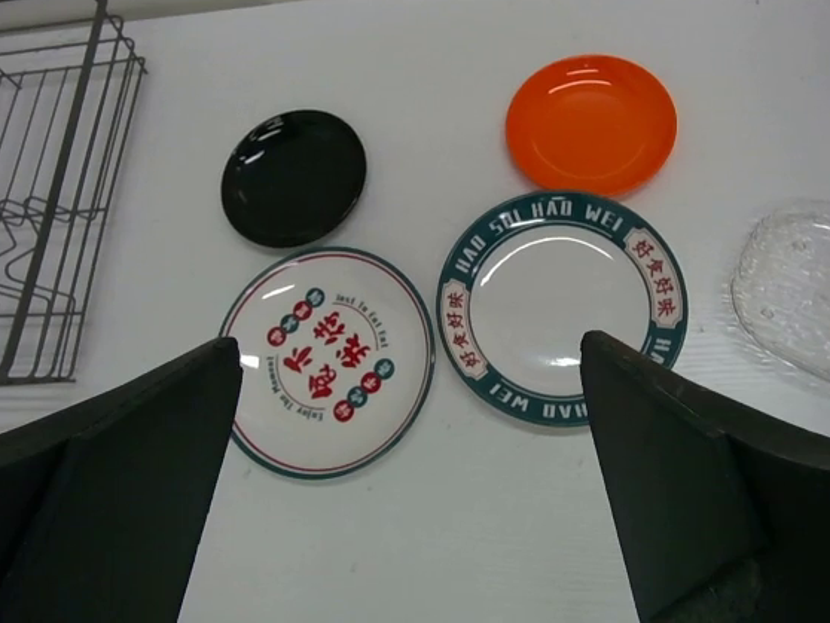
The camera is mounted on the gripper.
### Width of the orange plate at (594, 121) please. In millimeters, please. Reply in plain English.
The orange plate at (594, 121) is approximately 152 millimeters in width.

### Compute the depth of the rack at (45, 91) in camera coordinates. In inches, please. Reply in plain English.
In camera coordinates, the rack at (45, 91) has a depth of 27.3 inches.

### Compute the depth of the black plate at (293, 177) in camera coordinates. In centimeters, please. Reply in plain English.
The z-distance from the camera to the black plate at (293, 177) is 58.4 centimeters.

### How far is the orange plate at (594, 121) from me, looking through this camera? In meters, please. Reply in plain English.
The camera sees the orange plate at (594, 121) at a depth of 0.544 meters.

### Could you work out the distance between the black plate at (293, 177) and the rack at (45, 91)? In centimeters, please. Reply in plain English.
Going straight from the black plate at (293, 177) to the rack at (45, 91) covers 36.3 centimeters.

